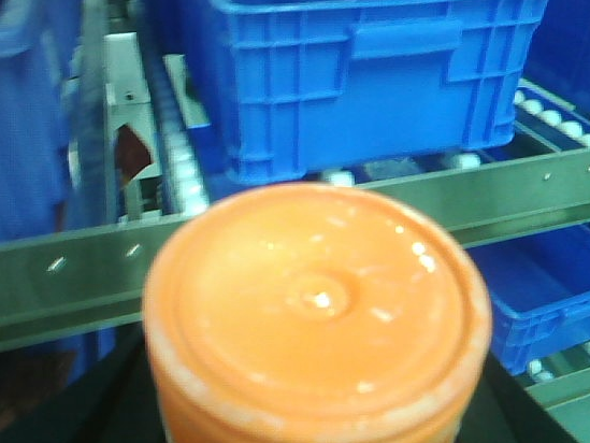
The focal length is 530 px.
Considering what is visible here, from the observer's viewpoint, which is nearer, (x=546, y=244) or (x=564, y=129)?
(x=564, y=129)

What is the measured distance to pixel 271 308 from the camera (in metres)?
0.082

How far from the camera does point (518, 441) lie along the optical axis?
0.256 ft

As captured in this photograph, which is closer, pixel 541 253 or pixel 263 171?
pixel 263 171

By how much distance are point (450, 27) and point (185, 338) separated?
491 mm

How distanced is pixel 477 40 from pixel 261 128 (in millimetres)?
234

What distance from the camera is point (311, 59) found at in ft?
1.559

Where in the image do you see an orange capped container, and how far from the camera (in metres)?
(318, 317), 0.081 metres

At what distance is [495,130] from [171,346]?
592mm

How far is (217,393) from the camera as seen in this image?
0.232 ft

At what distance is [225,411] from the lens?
70mm

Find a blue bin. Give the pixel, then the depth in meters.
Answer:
(362,71), 0.503 meters

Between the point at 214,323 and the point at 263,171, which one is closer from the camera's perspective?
the point at 214,323

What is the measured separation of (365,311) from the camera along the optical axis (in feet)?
0.269

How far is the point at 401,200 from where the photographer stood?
0.508 metres

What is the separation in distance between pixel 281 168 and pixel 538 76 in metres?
0.515

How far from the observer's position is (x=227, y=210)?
0.312 feet

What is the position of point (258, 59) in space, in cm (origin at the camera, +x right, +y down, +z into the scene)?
(-3.3, -14.4, 46.6)

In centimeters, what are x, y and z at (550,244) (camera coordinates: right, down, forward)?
(51.0, 4.6, 106.0)
